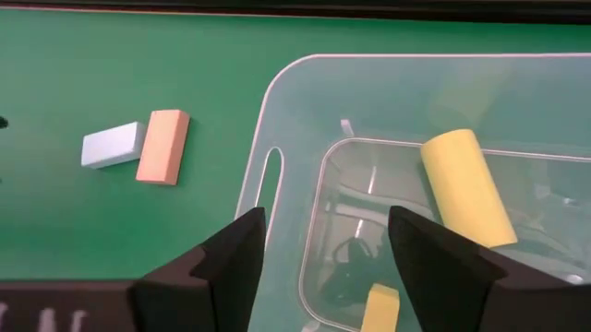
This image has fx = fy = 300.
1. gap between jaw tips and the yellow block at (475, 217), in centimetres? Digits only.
8.1
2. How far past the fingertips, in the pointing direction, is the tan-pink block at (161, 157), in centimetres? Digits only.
12.6
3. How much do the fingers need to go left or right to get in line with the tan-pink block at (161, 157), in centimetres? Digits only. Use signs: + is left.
11.7
